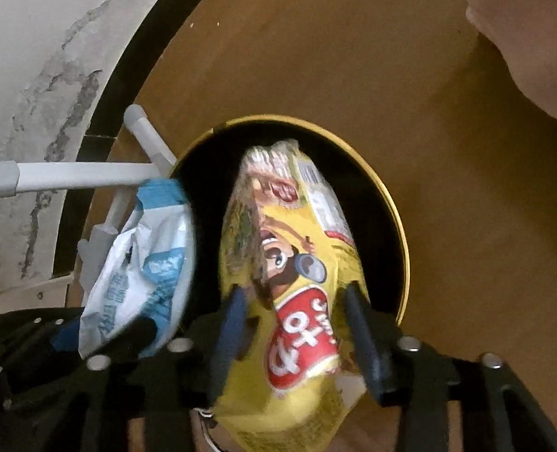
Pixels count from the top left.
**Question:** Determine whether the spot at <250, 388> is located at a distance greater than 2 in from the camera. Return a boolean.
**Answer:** True

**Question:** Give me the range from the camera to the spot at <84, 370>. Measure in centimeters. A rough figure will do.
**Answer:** It's roughly 6 cm from the lens.

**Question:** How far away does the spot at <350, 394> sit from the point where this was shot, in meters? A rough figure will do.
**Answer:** Maybe 0.09 m.

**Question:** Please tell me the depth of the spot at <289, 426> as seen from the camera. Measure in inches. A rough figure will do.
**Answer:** The depth is 3 in.

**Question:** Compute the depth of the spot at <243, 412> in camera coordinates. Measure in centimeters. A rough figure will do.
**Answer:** Estimated at 9 cm.

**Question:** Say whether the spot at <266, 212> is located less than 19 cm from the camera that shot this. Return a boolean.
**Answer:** True

